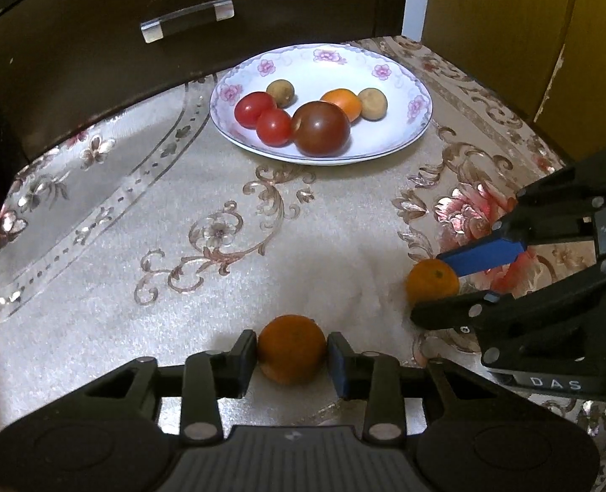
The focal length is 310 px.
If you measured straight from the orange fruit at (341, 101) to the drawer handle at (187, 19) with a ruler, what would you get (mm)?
It comes to 170 mm.
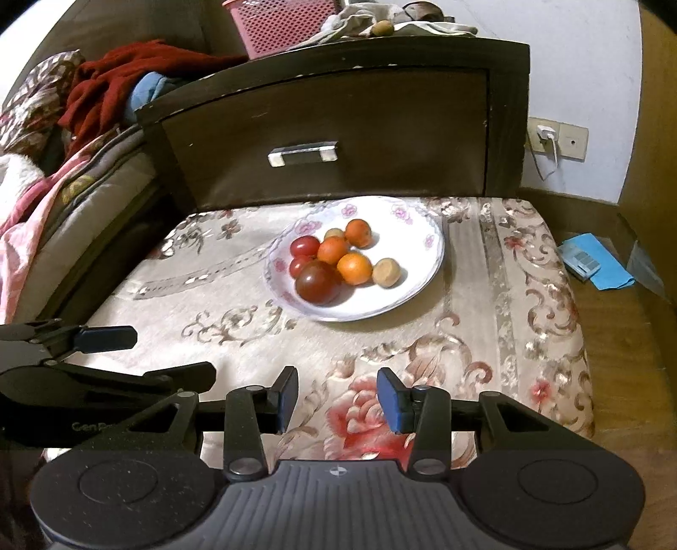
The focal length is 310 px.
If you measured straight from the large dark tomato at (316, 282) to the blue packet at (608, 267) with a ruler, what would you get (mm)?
It comes to 773 mm.
